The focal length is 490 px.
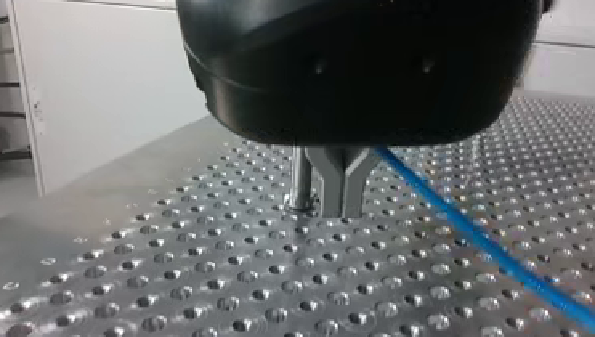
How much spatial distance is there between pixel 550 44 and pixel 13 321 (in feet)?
3.661

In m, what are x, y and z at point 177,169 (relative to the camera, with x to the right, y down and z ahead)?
(-0.078, 0.001, 0.319)

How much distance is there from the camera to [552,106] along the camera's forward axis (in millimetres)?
575

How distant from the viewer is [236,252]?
227mm

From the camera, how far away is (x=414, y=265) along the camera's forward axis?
0.744 feet

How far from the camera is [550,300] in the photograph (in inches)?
8.04

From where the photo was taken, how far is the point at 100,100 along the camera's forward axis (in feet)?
4.736

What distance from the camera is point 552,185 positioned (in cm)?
33.5

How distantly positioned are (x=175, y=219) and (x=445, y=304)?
0.139 m

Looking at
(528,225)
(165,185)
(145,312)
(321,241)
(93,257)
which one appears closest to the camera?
(145,312)

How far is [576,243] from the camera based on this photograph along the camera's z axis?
0.845ft

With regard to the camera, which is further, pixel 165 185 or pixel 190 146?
pixel 190 146

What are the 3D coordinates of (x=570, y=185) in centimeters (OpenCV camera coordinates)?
(19.0, 1.2, 33.8)

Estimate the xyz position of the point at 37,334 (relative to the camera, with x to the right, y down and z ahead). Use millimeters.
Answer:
(-90, 58, 170)

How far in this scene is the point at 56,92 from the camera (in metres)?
1.481

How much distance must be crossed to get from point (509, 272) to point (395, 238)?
0.184 ft

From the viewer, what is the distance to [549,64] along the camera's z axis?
1.045 m

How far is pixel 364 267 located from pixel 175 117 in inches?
48.79

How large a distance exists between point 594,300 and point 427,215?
9.2 centimetres

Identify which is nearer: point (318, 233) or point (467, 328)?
point (467, 328)

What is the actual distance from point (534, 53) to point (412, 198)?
90.7cm

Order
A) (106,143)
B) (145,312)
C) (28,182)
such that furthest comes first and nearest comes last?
(28,182) → (106,143) → (145,312)
